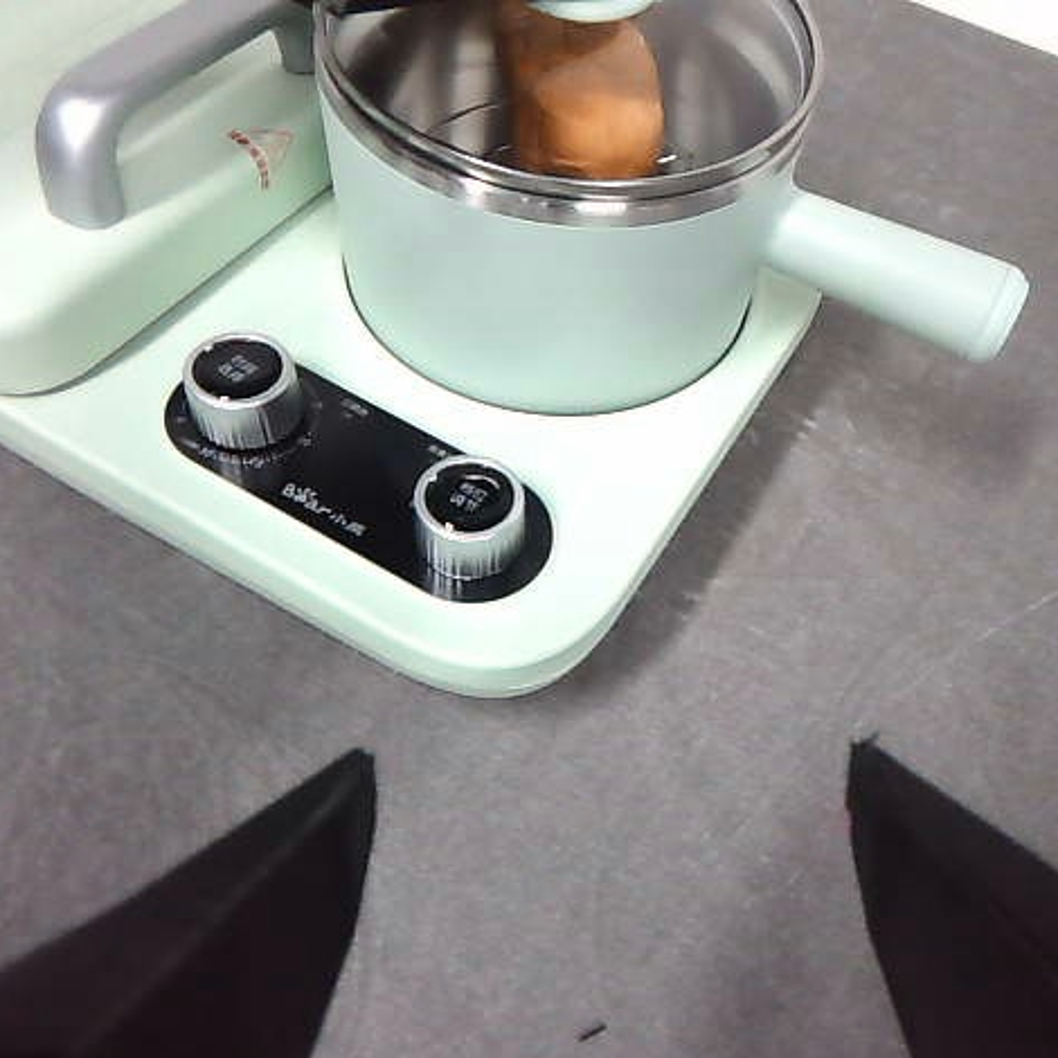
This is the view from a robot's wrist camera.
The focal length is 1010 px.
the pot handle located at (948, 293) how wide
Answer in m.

0.028 metres

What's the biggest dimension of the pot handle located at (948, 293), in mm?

78 millimetres

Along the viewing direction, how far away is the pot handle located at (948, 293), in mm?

312 millimetres

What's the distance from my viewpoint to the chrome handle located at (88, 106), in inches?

11.8 inches

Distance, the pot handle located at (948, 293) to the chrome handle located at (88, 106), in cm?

26.2 centimetres

